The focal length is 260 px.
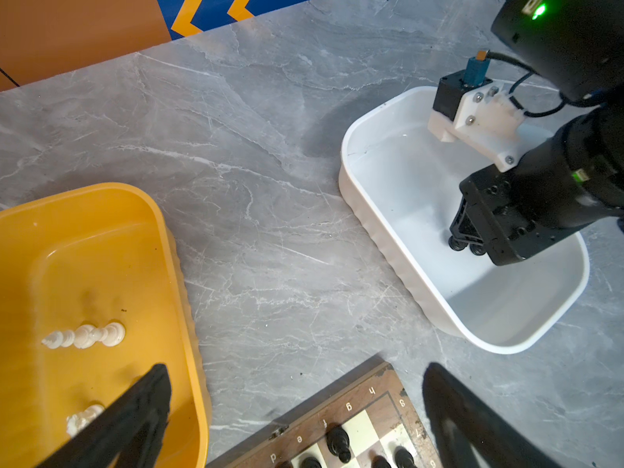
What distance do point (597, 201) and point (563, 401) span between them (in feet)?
0.801

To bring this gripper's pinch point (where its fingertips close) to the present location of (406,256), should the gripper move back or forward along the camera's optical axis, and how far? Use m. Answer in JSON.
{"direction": "forward", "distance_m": 0.143}

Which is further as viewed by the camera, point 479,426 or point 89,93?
point 89,93

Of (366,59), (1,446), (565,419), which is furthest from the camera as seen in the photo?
(366,59)

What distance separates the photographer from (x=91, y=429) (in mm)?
64

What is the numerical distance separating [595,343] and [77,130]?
638mm

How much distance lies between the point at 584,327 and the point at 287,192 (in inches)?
14.43

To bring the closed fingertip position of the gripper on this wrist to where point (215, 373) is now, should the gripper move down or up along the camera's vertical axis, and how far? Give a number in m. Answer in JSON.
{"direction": "down", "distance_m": 0.077}

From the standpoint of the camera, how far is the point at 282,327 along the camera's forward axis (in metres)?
0.271

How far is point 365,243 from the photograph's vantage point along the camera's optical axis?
1.010 feet

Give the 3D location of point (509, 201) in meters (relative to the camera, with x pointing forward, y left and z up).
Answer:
(0.197, -0.142, 0.022)

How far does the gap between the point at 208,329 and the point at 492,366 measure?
0.981ft

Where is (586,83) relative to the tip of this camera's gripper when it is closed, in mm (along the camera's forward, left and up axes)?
(34, -134, 115)

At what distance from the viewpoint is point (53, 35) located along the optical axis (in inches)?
11.64

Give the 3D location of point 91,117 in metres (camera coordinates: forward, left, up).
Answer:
(0.305, 0.270, 0.133)

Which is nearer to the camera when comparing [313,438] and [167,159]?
[313,438]

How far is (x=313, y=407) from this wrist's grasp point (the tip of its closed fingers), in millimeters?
193

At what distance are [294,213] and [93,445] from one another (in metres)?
0.257

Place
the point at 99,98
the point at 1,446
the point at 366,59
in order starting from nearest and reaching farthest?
the point at 1,446, the point at 99,98, the point at 366,59

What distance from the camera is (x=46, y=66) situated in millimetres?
317

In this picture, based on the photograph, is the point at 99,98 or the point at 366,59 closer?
the point at 99,98

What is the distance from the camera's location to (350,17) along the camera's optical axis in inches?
15.89

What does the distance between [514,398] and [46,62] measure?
656mm

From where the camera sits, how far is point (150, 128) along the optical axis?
31.1cm

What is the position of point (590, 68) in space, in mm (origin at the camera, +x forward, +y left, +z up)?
(124, -125, 69)

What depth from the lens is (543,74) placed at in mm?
142

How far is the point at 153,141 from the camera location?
12.09 inches
